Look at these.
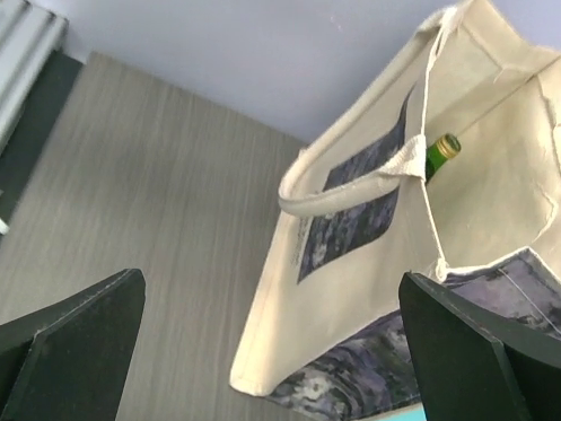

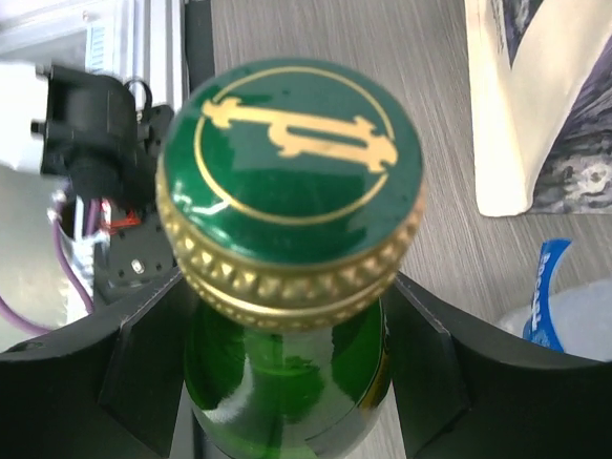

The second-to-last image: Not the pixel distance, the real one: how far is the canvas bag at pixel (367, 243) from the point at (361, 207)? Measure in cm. around 6.0 cm
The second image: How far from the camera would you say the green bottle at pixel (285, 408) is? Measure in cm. around 11.3 cm
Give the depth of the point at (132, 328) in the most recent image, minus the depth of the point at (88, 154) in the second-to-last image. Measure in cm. -40.1 cm
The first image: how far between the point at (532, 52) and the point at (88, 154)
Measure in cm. around 47.0 cm
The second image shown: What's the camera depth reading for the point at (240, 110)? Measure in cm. around 7.7 cm
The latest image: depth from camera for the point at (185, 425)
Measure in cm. around 35.0 cm
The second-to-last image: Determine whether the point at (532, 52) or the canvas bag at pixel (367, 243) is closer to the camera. the canvas bag at pixel (367, 243)
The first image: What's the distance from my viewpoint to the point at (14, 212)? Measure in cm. around 42.8 cm
